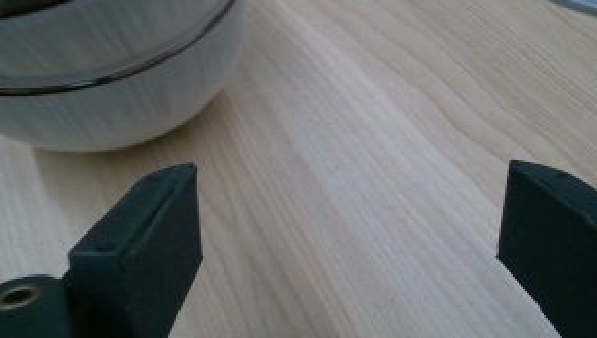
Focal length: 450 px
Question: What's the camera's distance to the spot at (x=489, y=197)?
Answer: 0.180 m

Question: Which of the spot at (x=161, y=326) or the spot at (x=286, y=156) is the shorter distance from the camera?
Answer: The spot at (x=161, y=326)

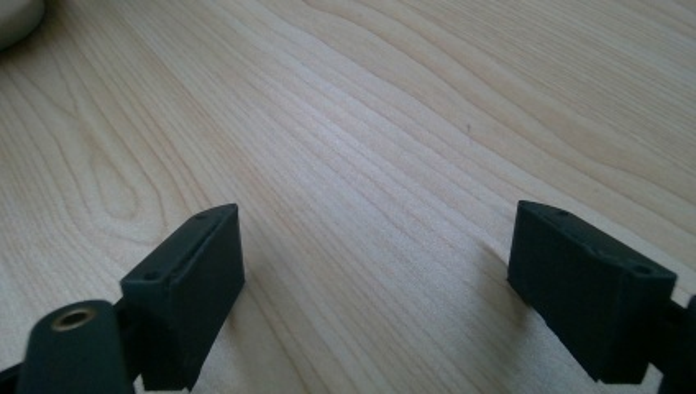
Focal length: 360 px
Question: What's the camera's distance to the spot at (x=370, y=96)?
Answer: 0.136 m

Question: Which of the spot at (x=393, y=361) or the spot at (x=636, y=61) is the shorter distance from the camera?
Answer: The spot at (x=393, y=361)

